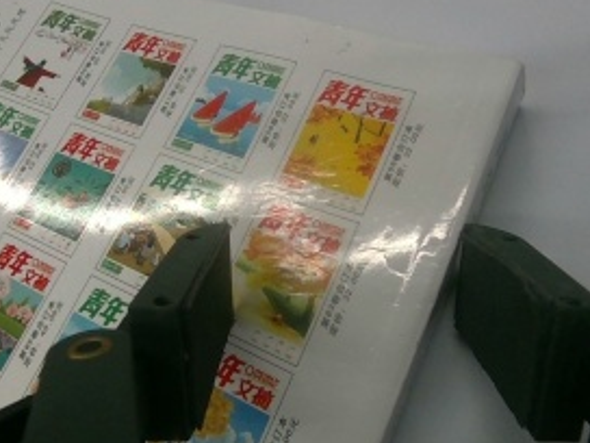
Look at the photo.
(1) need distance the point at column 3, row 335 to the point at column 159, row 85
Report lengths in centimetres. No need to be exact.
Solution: 7 cm.
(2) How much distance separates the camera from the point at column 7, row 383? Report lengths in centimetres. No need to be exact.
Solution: 11 cm.
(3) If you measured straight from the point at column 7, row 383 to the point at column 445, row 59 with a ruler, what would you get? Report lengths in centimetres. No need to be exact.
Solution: 12 cm.
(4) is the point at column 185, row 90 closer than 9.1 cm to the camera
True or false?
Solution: False.
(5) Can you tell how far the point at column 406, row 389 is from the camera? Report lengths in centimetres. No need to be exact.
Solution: 10 cm.
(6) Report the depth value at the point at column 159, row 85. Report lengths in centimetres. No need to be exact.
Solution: 13 cm.
